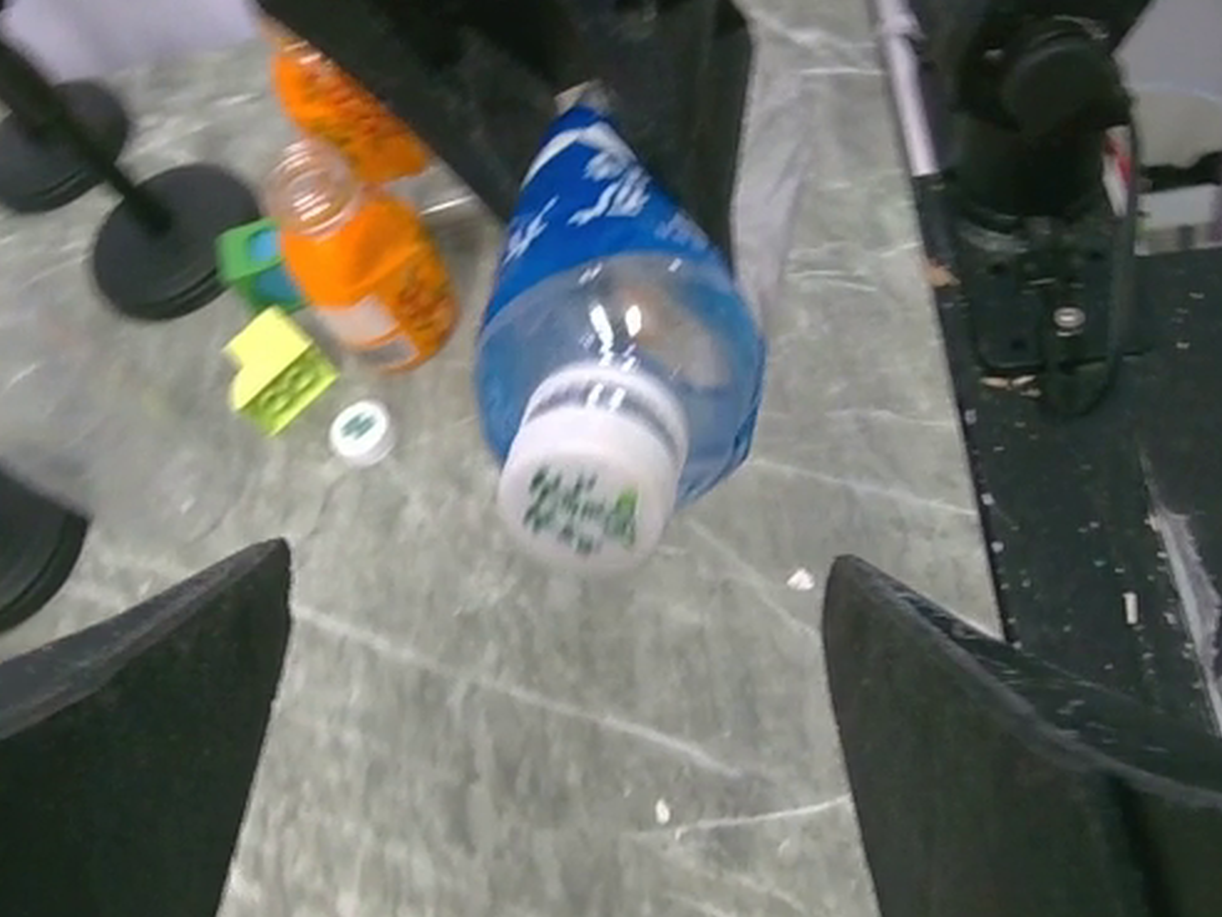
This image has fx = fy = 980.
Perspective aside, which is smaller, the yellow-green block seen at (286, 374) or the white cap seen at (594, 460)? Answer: the white cap
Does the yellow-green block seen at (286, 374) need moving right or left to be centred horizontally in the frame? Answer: right
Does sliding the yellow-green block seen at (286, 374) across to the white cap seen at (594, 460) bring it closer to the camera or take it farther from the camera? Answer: closer
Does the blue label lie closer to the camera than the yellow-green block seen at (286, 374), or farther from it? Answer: closer
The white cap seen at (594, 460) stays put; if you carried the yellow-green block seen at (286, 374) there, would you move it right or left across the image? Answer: right
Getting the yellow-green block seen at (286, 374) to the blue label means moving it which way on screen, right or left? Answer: right
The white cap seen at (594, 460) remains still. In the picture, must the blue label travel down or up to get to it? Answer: down
